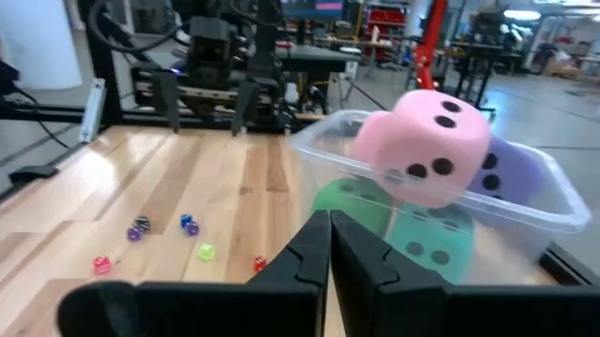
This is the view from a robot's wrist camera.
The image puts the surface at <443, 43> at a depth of 4.466 m.
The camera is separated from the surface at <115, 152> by 0.588 m.
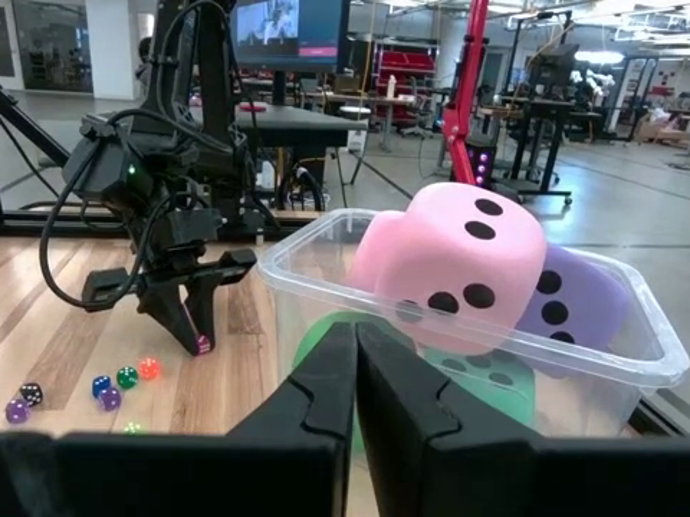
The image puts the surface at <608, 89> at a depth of 5.454 m.
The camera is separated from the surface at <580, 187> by 5.327 m.
